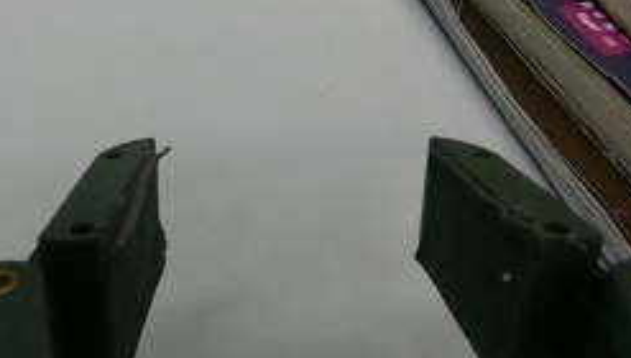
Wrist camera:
Input: How far apart are the spot at x=218, y=124 and the spot at x=226, y=26 in real space, point to point, in cm?
Output: Just about 4.7 centimeters.
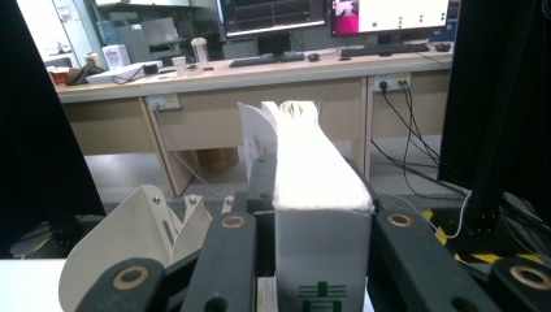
Input: How far apart are the spot at x=30, y=213 and the spot at x=50, y=150 in real space, point to point, in cm?
Output: Just about 43.1 centimeters.
